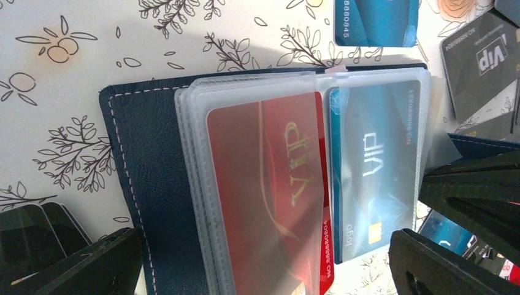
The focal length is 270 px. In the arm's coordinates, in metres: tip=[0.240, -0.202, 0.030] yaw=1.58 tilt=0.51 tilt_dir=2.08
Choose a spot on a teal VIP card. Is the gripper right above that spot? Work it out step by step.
Teal VIP card: pixel (374, 23)
Spot straight below the gripper: (266, 242)
Error right in the image ≈ 0.069 m
Error up in the image ≈ 0.084 m
Image right, in the arm's axes = (cos(yaw), sin(yaw)) = (cos(1.58), sin(1.58)) = (-0.009, 1.000)
Image up, in the arm's axes = (-sin(yaw), cos(yaw)) = (-1.000, -0.009)
Move = error right × image right + error up × image up = 0.069 × (-0.009, 1.000) + 0.084 × (-1.000, -0.009) = (-0.085, 0.068) m
Target = tip + move = (0.240, -0.202) + (-0.085, 0.068) = (0.155, -0.134) m
Distance to move = √((-0.085)² + 0.068²) = 0.109 m
Lined up (within 0.02 m)? 0.109 ≥ 0.02, so no
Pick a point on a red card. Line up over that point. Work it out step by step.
Red card: pixel (264, 142)
Spot straight below the gripper: (266, 242)
Error right in the image ≈ -0.001 m
Error up in the image ≈ 0.037 m
Image right, in the arm's axes = (cos(yaw), sin(yaw)) = (cos(1.58), sin(1.58)) = (-0.009, 1.000)
Image up, in the arm's axes = (-sin(yaw), cos(yaw)) = (-1.000, -0.009)
Move = error right × image right + error up × image up = -0.001 × (-0.009, 1.000) + 0.037 × (-1.000, -0.009) = (-0.037, -0.001) m
Target = tip + move = (0.240, -0.202) + (-0.037, -0.001) = (0.203, -0.203) m
Distance to move = √((-0.037)² + (-0.001)²) = 0.037 m
Lined up before moving (within 0.02 m)? 0.037 ≥ 0.02, so no
